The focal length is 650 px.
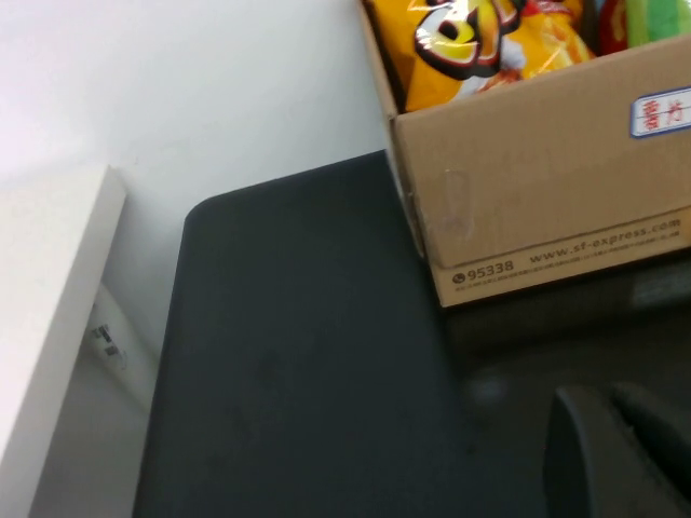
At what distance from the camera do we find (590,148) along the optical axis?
0.377 metres

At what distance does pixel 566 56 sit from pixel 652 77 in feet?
0.284

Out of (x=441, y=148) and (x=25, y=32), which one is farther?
(x=25, y=32)

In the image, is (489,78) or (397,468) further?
(489,78)

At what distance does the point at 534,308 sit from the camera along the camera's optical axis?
0.441 meters

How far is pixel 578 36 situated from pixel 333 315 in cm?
26.8

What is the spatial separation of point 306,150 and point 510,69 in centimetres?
24.9

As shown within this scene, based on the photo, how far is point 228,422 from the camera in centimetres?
43.6

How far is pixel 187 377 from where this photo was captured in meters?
0.480

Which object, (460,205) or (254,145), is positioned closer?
(460,205)

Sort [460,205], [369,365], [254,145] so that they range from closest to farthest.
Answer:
[460,205]
[369,365]
[254,145]

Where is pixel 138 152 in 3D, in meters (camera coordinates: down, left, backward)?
(-0.111, 0.196, -0.633)

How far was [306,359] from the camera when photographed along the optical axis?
461mm

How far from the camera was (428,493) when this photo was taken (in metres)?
0.361

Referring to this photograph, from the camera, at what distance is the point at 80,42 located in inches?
22.13

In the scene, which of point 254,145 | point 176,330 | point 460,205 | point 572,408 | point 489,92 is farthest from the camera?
point 254,145

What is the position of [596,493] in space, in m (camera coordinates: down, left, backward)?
(0.027, -0.030, -0.078)

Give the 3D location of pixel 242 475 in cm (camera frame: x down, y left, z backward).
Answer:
(12.8, 6.1, -40.2)

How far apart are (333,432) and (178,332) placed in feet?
0.578

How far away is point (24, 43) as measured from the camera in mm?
560

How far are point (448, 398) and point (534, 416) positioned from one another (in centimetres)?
5.2

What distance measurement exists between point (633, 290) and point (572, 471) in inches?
14.50

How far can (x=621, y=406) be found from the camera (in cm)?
10.2
